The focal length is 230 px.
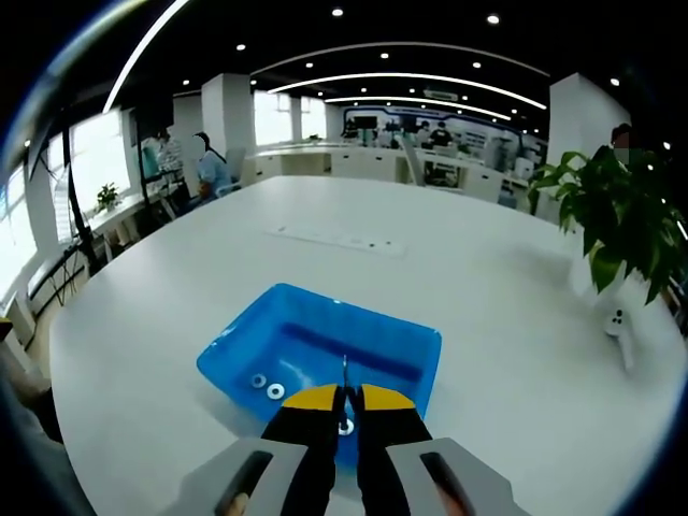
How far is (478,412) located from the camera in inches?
6.09

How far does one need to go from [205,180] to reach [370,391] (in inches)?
82.98

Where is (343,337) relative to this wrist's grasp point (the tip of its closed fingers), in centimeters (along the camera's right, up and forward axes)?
(-0.7, -0.1, 9.2)

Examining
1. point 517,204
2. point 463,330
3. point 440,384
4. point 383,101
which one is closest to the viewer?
point 440,384

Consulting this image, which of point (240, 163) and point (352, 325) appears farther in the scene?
point (240, 163)

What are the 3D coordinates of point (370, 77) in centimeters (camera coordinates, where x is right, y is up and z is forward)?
(51.1, 426.4, 357.8)

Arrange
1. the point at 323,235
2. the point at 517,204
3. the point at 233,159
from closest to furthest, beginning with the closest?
1. the point at 323,235
2. the point at 233,159
3. the point at 517,204

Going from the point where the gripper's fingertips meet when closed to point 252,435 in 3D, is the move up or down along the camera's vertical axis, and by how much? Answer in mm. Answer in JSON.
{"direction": "down", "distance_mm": 74}

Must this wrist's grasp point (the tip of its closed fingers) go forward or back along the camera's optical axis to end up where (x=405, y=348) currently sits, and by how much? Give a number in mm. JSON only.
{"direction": "forward", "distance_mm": 66}

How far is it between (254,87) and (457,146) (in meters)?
4.316

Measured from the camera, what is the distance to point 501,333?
0.228 metres

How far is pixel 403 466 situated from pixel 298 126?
6.071m

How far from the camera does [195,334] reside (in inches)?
9.06

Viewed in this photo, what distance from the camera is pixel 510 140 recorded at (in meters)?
3.278

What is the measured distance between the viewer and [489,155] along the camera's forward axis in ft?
7.208

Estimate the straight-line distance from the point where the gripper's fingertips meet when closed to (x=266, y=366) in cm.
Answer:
11.9

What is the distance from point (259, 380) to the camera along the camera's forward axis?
188mm

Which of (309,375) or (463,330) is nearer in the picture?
(309,375)

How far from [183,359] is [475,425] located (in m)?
0.308

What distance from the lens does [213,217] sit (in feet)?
1.885

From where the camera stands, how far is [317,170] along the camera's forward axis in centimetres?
325.7

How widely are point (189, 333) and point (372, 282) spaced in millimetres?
257

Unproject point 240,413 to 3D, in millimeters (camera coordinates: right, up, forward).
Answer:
(-95, -125, 159)

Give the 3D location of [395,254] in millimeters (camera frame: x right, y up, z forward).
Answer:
(82, 33, 381)

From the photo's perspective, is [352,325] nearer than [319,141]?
Yes

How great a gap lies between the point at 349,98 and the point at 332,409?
20.841ft

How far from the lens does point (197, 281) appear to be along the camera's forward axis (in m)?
0.320
